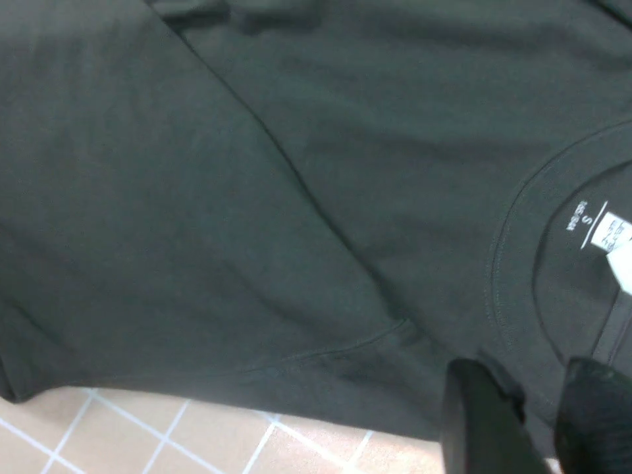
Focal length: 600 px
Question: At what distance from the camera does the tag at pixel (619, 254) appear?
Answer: About 345 mm.

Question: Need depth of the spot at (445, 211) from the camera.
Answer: About 354 mm.

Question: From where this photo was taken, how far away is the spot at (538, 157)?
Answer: About 358 mm.

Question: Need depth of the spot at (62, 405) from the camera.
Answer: About 339 mm.

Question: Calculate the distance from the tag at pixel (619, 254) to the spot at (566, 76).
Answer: About 110 mm.

